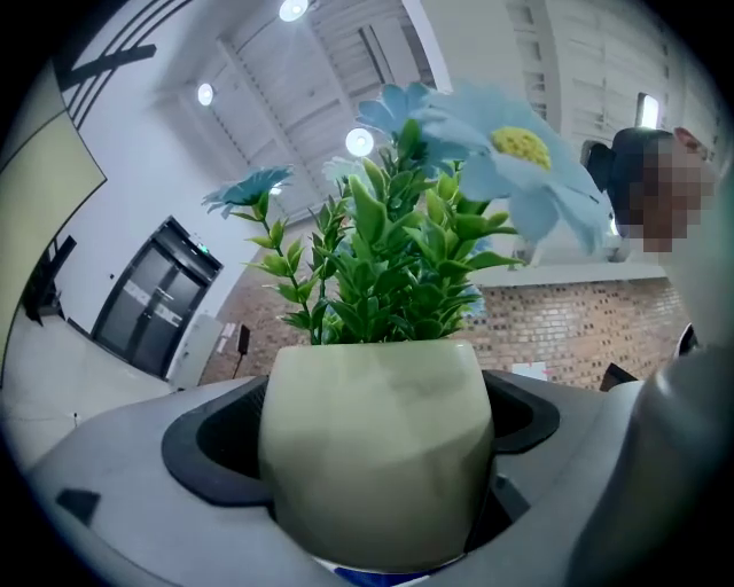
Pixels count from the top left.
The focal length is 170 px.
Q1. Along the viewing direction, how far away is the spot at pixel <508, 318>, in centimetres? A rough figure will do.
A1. 135

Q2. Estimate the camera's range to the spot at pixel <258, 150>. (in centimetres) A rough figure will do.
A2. 359

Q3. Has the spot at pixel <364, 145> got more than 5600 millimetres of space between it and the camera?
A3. No.

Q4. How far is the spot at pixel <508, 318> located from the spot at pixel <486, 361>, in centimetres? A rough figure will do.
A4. 47

